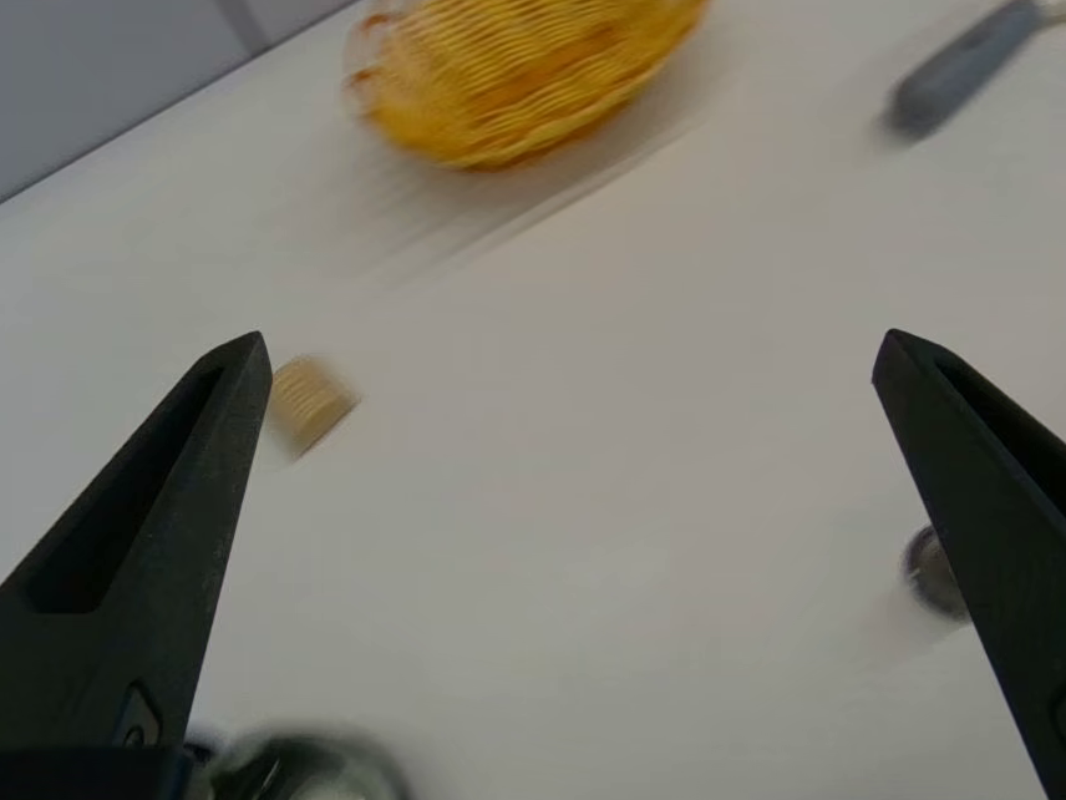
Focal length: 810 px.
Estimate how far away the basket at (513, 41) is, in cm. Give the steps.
Real span ~ 15.2 cm
Edge pixels: (348, 51), (671, 51)
Span in the image = 671 - 348 = 323 px
Depth = focal length * real span / span in the image = 810 * 15.2 / 323 = 38.1 cm
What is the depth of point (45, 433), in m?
0.378
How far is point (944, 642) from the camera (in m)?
0.282
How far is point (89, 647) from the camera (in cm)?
6.9
